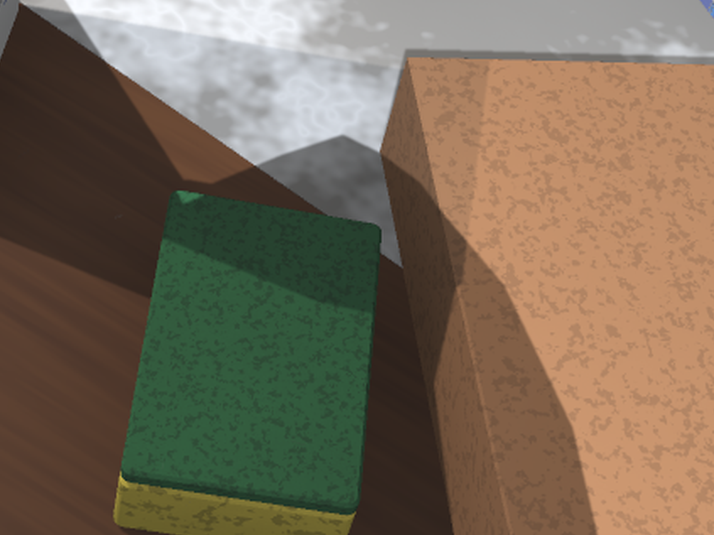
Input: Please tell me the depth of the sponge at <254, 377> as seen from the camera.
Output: In camera coordinates, the sponge at <254, 377> has a depth of 0.522 m.
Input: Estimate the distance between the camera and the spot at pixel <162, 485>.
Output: In camera coordinates, the spot at pixel <162, 485> has a depth of 0.500 m.
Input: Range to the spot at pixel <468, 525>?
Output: The photo places the spot at pixel <468, 525> at a depth of 0.524 m.
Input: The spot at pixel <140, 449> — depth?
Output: The camera's distance to the spot at pixel <140, 449> comes out to 0.501 m.
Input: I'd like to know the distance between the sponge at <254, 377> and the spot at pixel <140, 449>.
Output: Taking depth into account, the sponge at <254, 377> and the spot at pixel <140, 449> are 0.041 m apart.
